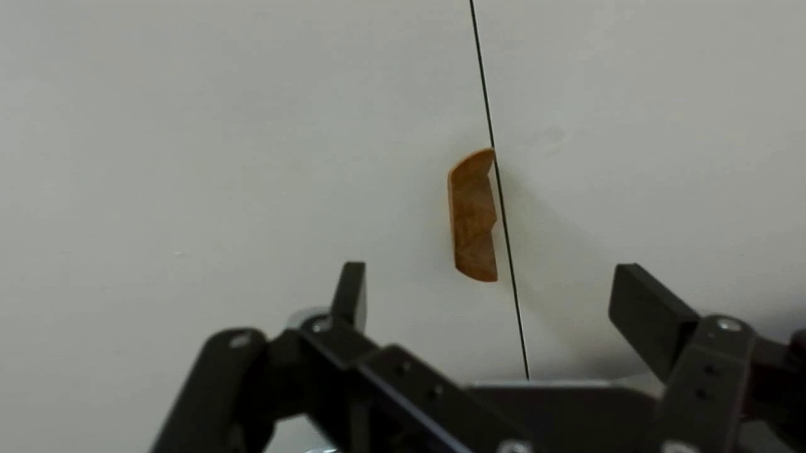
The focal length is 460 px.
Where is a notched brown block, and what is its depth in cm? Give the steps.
Pixel: (471, 202)
Endpoints: (470, 154), (474, 278)
Span in the image = sqrt((474 - 470)^2 + (278 - 154)^2) = 124 px
Real span ≈ 6.6 cm
Depth = focal length * real span / span in the image = 460 * 6.6 / 124 = 24.5 cm
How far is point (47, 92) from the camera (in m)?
0.243
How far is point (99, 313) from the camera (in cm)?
29.1
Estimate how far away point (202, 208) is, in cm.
26.6
